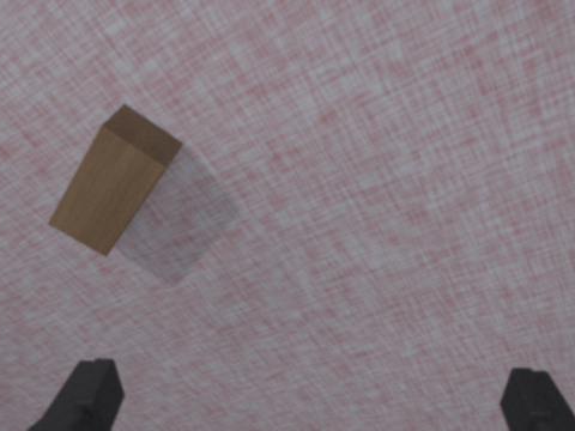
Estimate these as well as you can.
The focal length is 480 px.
Query: Checking: how far is the spot at (284, 115) from my camera right now?
Result: Around 24.1 cm.
Query: I want the one farther from the camera, the spot at (267, 135) or the spot at (68, 320).
Result: The spot at (68, 320).
Query: Estimate the true distance between the block located at (114, 180) and the spot at (114, 67).
Result: Around 5.5 cm.
Query: distance camera the block located at (114, 180)
Result: Around 24.2 cm.
Query: How far off is the spot at (516, 338) from whoever took this picture?
Result: Around 30.9 cm.
Query: From the camera, how far is the spot at (114, 67)?
Result: Around 23.9 cm.
